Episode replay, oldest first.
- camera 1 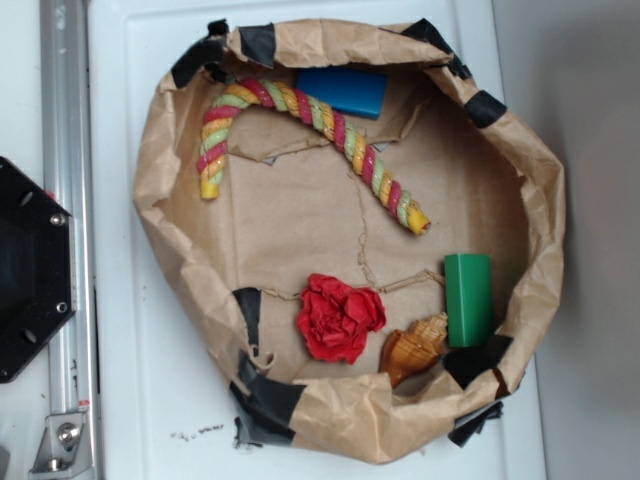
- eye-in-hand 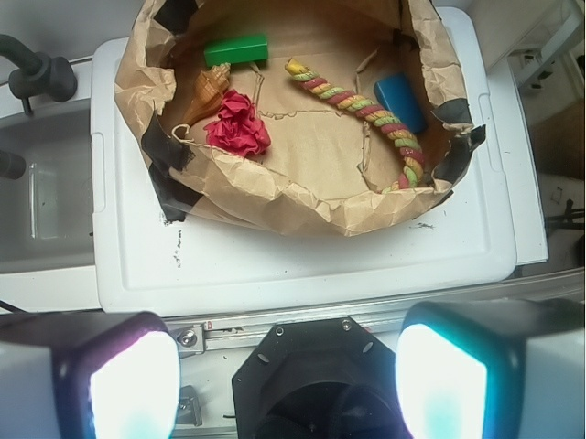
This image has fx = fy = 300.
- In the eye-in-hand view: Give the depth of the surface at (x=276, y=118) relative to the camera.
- approx. 0.303 meters
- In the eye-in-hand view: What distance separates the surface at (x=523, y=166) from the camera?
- approx. 0.287 meters
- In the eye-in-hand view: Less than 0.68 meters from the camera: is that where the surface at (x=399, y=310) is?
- yes
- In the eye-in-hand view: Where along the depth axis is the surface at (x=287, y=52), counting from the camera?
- approx. 0.309 meters
